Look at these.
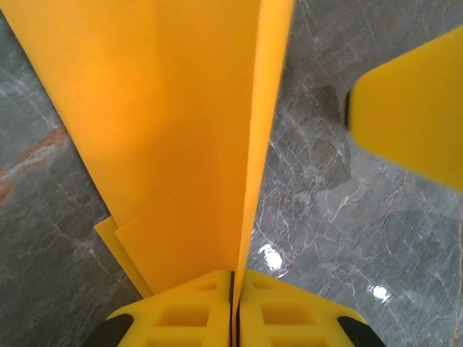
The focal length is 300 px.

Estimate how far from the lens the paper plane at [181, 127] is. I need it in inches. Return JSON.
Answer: {"result_in": 3.5}
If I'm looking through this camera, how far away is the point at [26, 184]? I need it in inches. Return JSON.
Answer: {"result_in": 2.8}
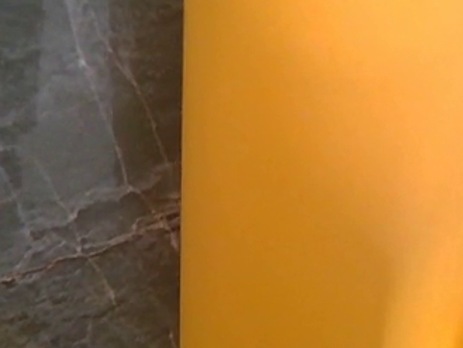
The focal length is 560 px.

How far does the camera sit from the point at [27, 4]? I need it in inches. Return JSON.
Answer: {"result_in": 2.8}
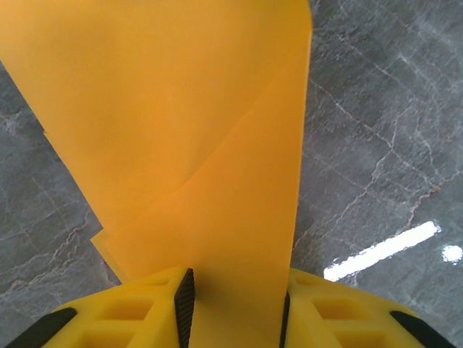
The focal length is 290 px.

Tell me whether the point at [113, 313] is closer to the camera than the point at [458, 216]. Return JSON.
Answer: {"result": true}
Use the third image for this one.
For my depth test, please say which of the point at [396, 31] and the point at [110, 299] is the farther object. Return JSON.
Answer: {"result": "point at [396, 31]"}
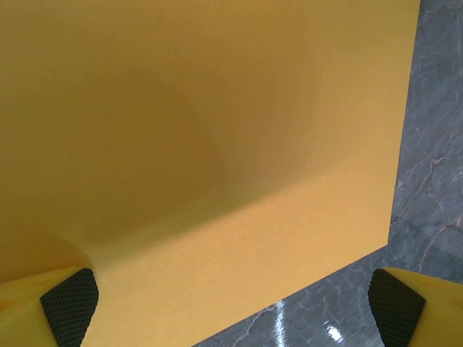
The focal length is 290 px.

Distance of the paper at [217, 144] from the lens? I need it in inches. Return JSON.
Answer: {"result_in": 4.0}
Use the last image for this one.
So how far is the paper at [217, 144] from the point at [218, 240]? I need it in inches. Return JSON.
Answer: {"result_in": 1.5}
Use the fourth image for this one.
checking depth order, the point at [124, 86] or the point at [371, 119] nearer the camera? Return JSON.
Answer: {"result": "point at [124, 86]"}
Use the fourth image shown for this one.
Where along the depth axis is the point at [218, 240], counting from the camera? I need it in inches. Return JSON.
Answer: {"result_in": 4.5}
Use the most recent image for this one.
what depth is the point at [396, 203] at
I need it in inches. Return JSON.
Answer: {"result_in": 6.9}
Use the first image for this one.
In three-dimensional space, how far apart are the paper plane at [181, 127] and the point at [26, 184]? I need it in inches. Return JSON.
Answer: {"result_in": 1.7}
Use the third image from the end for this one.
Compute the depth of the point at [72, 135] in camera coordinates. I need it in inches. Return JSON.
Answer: {"result_in": 3.0}
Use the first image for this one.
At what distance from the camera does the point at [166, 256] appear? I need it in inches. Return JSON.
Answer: {"result_in": 3.4}
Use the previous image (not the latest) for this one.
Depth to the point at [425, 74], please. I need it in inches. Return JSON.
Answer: {"result_in": 3.8}
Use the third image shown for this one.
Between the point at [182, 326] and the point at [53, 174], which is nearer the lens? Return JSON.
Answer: {"result": "point at [182, 326]"}
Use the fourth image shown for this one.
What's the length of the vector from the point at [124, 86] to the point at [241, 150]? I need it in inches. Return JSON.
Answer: {"result_in": 1.8}
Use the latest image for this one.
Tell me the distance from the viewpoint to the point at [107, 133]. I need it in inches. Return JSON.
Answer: {"result_in": 3.3}
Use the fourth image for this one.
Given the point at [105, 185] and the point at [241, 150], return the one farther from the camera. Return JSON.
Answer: {"result": "point at [241, 150]"}
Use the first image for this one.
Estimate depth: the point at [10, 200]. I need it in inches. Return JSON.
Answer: {"result_in": 2.8}
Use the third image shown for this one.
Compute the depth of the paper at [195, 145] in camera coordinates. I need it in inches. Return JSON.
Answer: {"result_in": 3.8}
